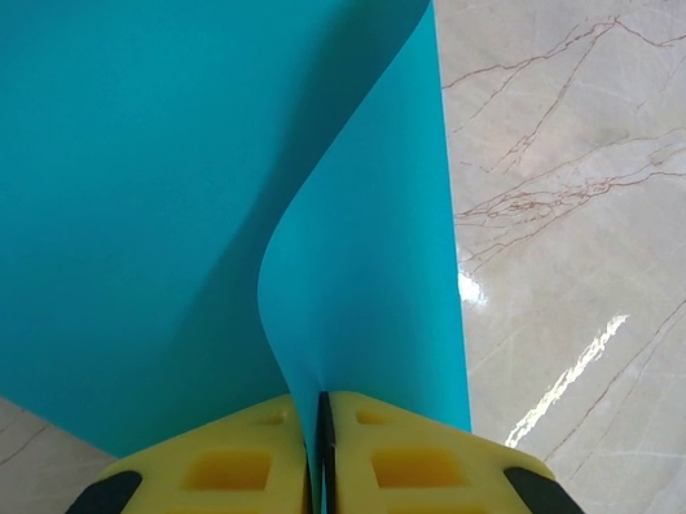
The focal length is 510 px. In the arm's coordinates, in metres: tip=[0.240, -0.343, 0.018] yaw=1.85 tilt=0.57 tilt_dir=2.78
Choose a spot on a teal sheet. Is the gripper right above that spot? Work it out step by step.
Teal sheet: pixel (180, 215)
Where the gripper would land: (318, 415)
Gap right in the image ~ -0.025 m
Gap up in the image ~ 0.037 m
Image right, in the arm's axes = (cos(yaw), sin(yaw)) = (cos(1.85), sin(1.85)) = (-0.276, 0.961)
Image up, in the arm's axes = (-sin(yaw), cos(yaw)) = (-0.961, -0.276)
Move = gap right * image right + gap up * image up = -0.025 * (-0.276, 0.961) + 0.037 * (-0.961, -0.276) = (-0.029, -0.034) m
Goal = tip + move = (0.240, -0.343) + (-0.029, -0.034) = (0.211, -0.377) m
Length of the move = sqrt((-0.029)**2 + (-0.034)**2) = 0.045 m
Lined up (within 0.02 m)? 0.045 >= 0.02, so no
